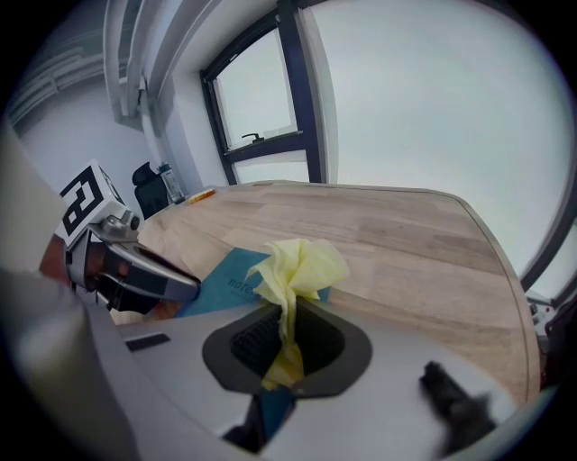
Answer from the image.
Prompt: Quick one: the cover near (229,279) or pixel (397,319), which is farther out from the camera?
A) pixel (397,319)
B) the cover near (229,279)
Response: B

Prompt: Quick one: the cloth near (297,266) or pixel (367,122), which is farther out from the camera?
A) pixel (367,122)
B) the cloth near (297,266)
Response: A

Prompt: Quick one: pixel (277,262) or pixel (285,109), which is farther out from the camera?
A) pixel (285,109)
B) pixel (277,262)
Response: A

Prompt: Quick one: pixel (302,217) or pixel (175,143), which is farther out from the camera?
A) pixel (302,217)
B) pixel (175,143)
Response: B

Prompt: Camera-to-pixel (316,331) range?
A) 14.7 centimeters
B) 7.3 centimeters
C) 29.4 centimeters
Response: B

